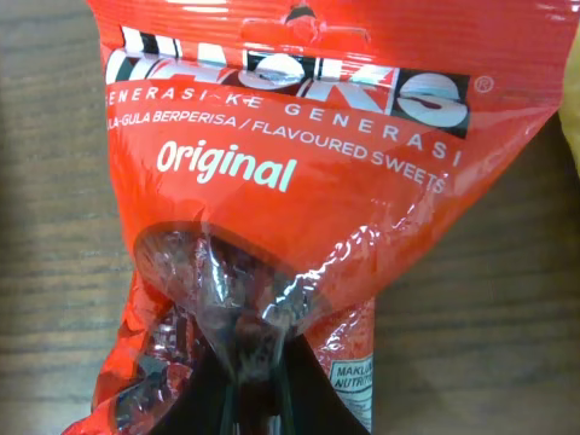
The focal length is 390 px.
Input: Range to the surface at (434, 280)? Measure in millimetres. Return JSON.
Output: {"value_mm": 126}
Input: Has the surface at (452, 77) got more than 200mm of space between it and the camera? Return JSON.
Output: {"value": false}
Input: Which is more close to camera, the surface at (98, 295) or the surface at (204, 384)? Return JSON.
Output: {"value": "surface at (204, 384)"}
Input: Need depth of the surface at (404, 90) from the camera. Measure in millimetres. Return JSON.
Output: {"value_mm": 94}
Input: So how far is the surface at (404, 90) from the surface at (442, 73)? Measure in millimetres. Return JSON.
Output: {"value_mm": 9}
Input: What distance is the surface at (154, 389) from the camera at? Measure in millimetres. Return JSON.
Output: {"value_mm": 97}
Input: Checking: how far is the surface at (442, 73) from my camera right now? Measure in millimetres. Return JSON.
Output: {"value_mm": 94}
